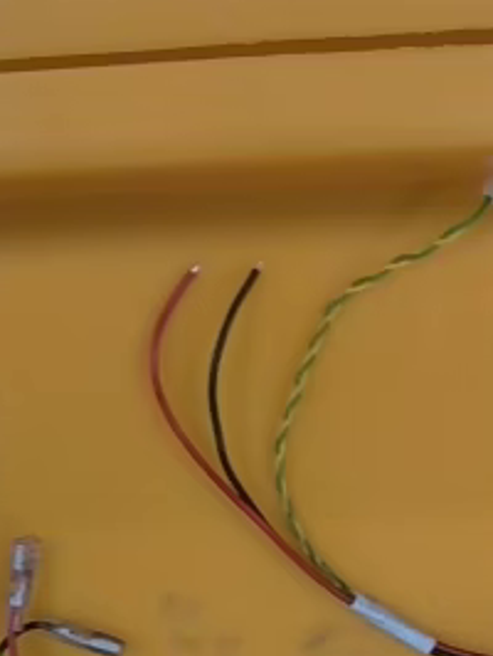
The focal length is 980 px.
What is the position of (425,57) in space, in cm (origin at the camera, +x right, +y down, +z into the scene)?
(2.8, -4.1, 15.6)

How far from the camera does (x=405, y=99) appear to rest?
157 millimetres

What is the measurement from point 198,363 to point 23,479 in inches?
2.00

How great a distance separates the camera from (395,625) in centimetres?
23.3

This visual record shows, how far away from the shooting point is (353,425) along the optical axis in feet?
0.751

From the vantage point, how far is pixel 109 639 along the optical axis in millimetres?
235

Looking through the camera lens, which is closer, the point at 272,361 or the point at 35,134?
the point at 35,134

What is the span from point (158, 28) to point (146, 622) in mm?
144

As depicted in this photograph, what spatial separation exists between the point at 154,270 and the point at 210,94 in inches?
2.86

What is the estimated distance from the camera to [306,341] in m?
0.226

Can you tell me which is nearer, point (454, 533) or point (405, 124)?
point (405, 124)

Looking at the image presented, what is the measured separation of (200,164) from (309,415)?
8.5cm

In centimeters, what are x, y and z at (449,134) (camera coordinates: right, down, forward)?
(3.2, -3.0, 15.8)

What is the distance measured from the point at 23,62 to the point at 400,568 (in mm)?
144

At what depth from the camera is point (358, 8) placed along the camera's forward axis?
15.6 cm

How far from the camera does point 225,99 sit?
158 mm

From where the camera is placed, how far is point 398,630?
0.233 m

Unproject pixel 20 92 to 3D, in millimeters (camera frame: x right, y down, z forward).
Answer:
(-35, -36, 158)

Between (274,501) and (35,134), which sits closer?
(35,134)

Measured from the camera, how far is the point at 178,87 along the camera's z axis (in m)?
0.157
